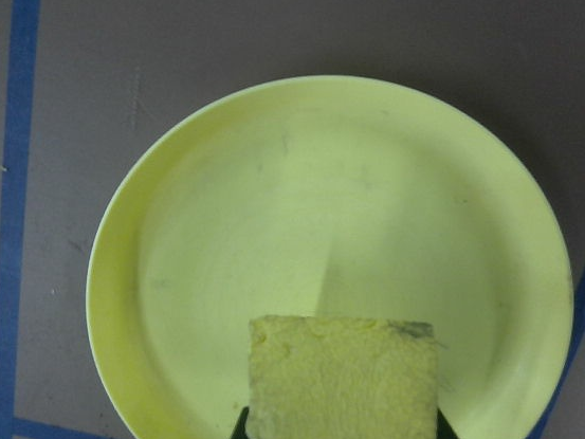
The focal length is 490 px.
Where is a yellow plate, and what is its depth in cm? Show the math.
Position in the image: (309, 196)
Opposite edges: (88, 279), (567, 258)
Apparent span = √((567 − 88)² + (279 − 258)²) = 479 px
Actual span ≈ 18.0 cm
Distance from the camera = focal length × actual span / apparent span = 490 × 18.0 / 479 = 18.4 cm
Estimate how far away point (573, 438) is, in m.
0.221
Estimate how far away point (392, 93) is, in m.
0.169
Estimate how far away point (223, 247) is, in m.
0.200
